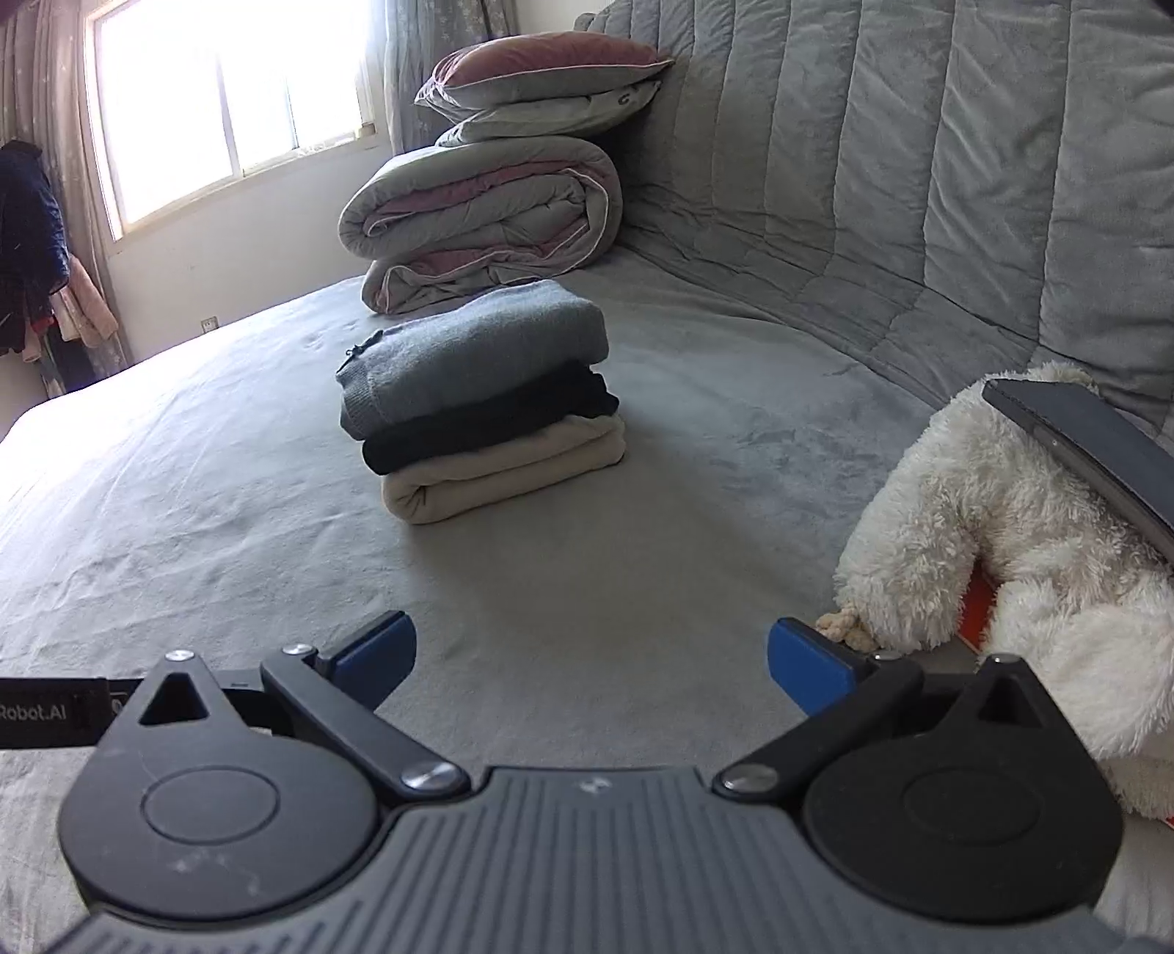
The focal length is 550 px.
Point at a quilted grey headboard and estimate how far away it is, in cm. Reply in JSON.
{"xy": [916, 183], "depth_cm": 42.0}
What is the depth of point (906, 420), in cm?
37.4
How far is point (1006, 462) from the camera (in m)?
0.235
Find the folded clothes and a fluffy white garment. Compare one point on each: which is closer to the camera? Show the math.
Folded clothes: pixel (481, 410), depth ≈ 36.2 cm
Fluffy white garment: pixel (1012, 529), depth ≈ 22.1 cm
Compare the depths: 22.1 < 36.2
Answer: fluffy white garment
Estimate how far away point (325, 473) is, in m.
0.454
